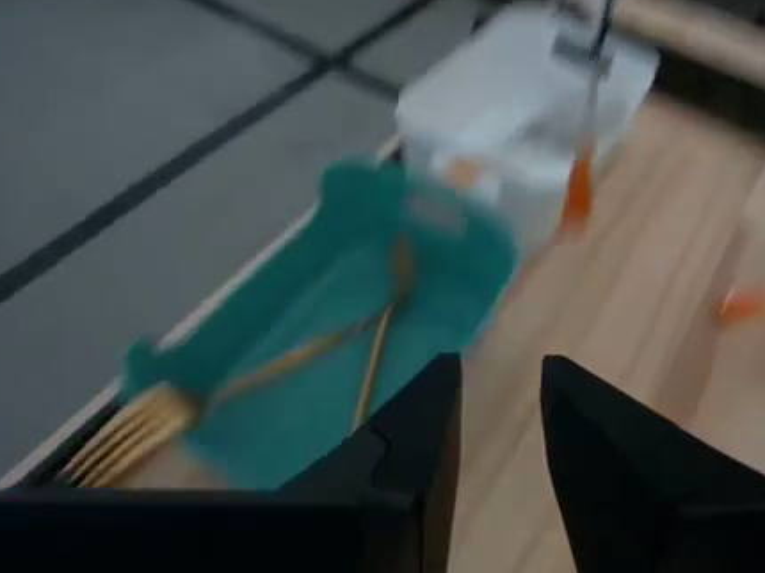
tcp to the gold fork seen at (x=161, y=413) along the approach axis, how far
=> 13.2 cm
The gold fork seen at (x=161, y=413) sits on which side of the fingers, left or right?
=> left
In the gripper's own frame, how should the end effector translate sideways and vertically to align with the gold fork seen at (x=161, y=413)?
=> 14.8 cm to the left, 9.0 cm down
